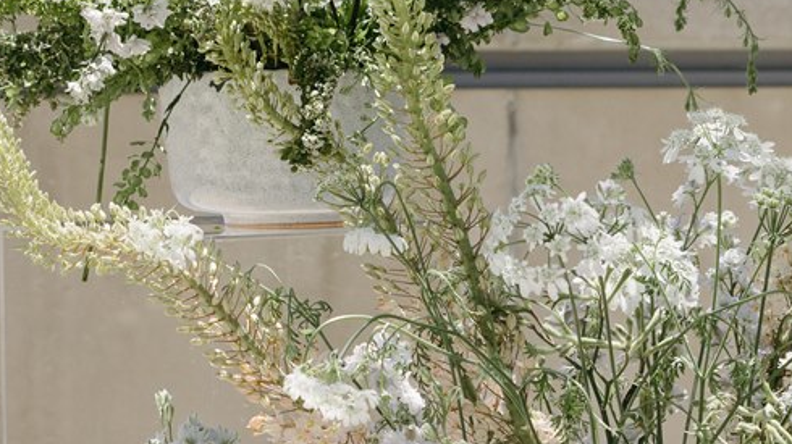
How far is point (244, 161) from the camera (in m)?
2.996
